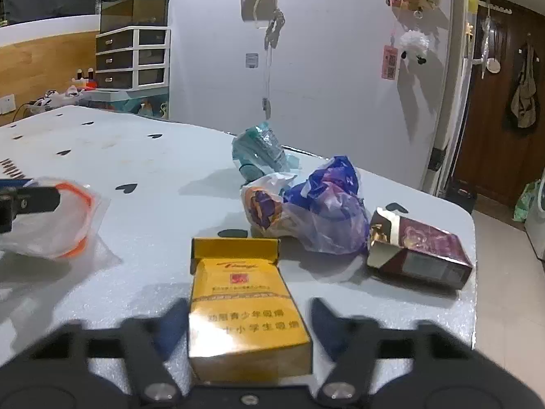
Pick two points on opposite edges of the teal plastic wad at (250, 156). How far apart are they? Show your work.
True size ≈ 5.7 cm
Edges: (234, 163), (280, 145)
Size in the image = √((280 − 234)² + (163 − 145)²) = 49 px
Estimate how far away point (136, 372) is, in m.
0.06
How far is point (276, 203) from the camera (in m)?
0.24
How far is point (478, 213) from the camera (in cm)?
208.2
